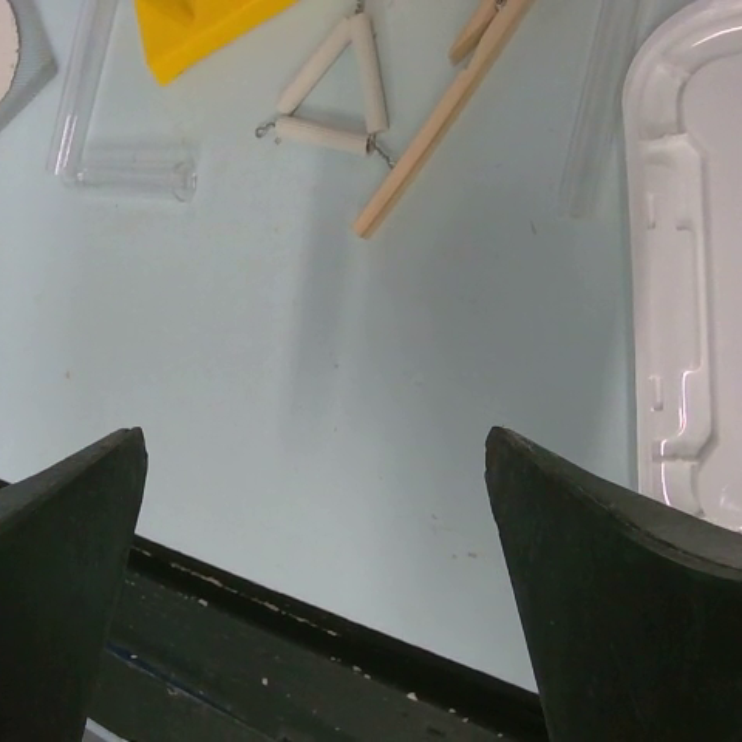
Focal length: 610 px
If the wrist camera were rolled a half turn about its viewing axis before the shot, which side of the white lid at (714, 96) would the wooden clamp stick at (501, 30) appear on, left or right?
[a] right [b] left
Answer:
a
After a quarter turn counterclockwise, is the white lid at (714, 96) above or below the wooden clamp stick at (501, 30)?
[a] above [b] below
Answer:
a
